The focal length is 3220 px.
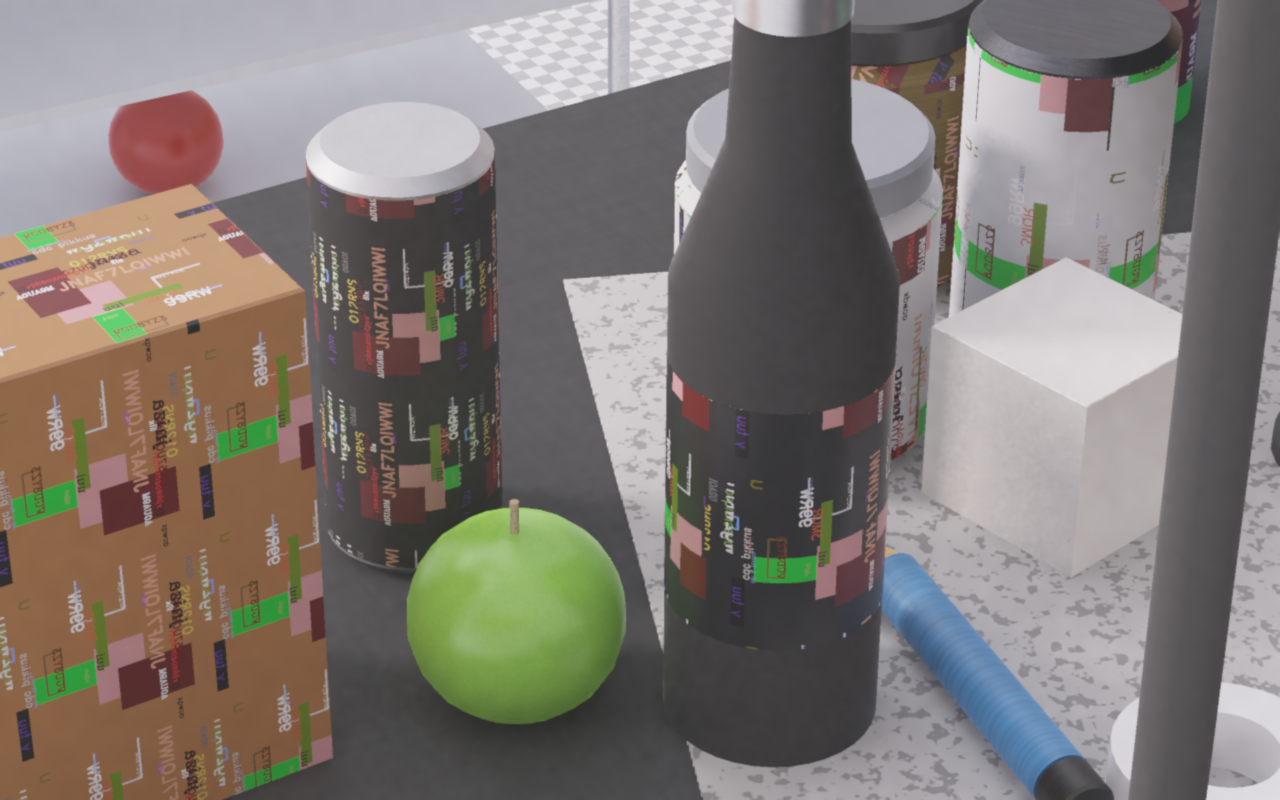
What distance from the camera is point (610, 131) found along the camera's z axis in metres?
1.194

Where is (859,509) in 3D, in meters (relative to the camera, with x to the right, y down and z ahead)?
(0.058, 0.029, 0.844)

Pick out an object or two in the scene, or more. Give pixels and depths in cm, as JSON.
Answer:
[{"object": "marker", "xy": [985, 686], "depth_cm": 88.5}]

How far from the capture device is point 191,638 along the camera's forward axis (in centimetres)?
83.6

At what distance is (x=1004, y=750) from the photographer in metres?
0.872

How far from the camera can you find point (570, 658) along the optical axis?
86.9 centimetres

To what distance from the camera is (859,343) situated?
0.815m

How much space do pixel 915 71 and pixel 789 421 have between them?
25.4 centimetres

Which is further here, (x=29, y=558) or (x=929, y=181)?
(x=929, y=181)

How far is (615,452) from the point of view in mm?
1011

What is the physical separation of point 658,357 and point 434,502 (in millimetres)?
142

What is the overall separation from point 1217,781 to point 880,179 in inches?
7.91

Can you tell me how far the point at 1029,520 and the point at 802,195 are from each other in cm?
19.8

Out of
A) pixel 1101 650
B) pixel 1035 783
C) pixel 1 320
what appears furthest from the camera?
pixel 1101 650

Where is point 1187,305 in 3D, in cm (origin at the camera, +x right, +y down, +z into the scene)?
(7.8, -1.3, 45.9)

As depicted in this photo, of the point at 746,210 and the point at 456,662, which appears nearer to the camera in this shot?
the point at 746,210

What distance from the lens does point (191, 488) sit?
81.3 centimetres

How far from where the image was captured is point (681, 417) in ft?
2.747
